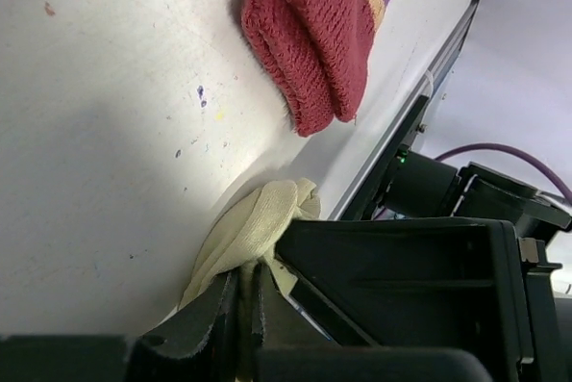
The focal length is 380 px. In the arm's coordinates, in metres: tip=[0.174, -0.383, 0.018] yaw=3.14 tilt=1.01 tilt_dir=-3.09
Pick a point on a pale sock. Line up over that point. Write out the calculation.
Pale sock: at (259, 223)
Where the gripper would land: (248, 270)
Error right in the picture ≈ 0.006 m
Error up in the picture ≈ 0.024 m
Picture right, in the arm's axes = (cos(yaw), sin(yaw)) = (cos(3.14), sin(3.14)) = (-1.000, 0.002)
Picture up, in the arm's axes = (-sin(yaw), cos(yaw)) = (-0.002, -1.000)
Move = error right × picture right + error up × picture up = 0.006 × (-1.000, 0.002) + 0.024 × (-0.002, -1.000) = (-0.006, -0.024) m
Goal = tip + move = (0.174, -0.383) + (-0.006, -0.024) = (0.168, -0.407) m
Length of the move = √((-0.006)² + (-0.024)²) = 0.025 m
Lined up already (within 0.02 m)? 0.025 ≥ 0.02, so no
